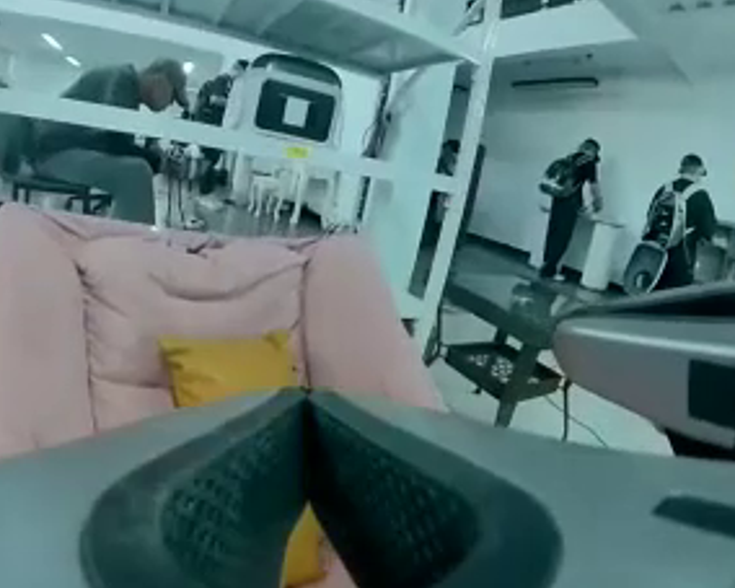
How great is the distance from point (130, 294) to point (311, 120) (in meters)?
0.802

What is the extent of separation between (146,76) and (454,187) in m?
1.444

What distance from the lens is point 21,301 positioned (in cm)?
35.8

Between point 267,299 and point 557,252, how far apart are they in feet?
16.650

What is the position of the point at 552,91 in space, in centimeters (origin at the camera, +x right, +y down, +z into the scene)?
(268.8, -268.1, 480.9)

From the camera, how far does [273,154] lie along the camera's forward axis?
2.932 ft

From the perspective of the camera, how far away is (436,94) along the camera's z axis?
1.545 metres

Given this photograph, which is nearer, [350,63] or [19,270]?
[19,270]

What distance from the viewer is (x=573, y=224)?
4705mm

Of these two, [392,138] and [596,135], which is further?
[596,135]

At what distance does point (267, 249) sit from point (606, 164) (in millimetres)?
5205

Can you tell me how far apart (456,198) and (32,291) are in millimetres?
1170

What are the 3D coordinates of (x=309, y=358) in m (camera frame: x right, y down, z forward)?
(-0.098, 0.113, 0.682)

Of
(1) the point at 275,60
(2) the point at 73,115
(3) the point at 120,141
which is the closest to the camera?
(2) the point at 73,115

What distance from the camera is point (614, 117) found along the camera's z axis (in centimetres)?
428.3

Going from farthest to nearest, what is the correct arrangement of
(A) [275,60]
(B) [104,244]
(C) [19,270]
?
1. (A) [275,60]
2. (B) [104,244]
3. (C) [19,270]

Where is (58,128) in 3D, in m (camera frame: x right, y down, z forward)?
(-1.331, -0.658, 1.259)

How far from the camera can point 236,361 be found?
0.509 m

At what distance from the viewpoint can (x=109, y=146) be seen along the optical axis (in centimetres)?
138.0

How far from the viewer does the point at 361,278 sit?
710 mm

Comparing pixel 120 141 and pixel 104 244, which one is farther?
pixel 120 141

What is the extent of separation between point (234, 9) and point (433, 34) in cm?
65.7

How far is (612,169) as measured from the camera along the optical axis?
4437 millimetres
